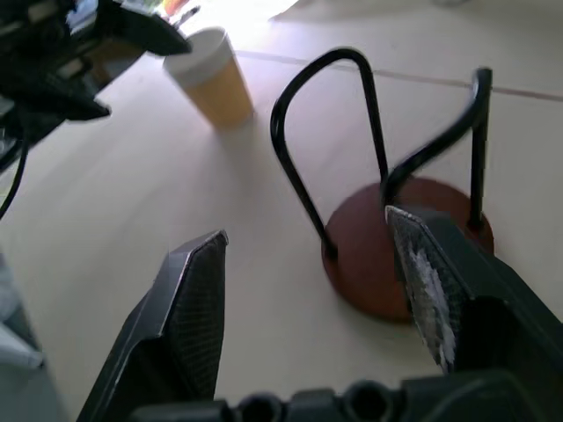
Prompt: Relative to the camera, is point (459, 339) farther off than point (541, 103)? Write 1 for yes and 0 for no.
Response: 0

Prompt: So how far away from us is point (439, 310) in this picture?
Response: The camera is separated from point (439, 310) by 7.0 centimetres.

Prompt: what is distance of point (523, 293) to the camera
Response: The camera depth at point (523, 293) is 6.1 centimetres.

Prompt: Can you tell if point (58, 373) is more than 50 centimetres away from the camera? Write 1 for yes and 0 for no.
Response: 0

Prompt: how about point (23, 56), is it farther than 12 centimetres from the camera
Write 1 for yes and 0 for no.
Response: 1

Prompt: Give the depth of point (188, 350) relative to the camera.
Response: In this image, the depth of point (188, 350) is roughly 6.8 centimetres.

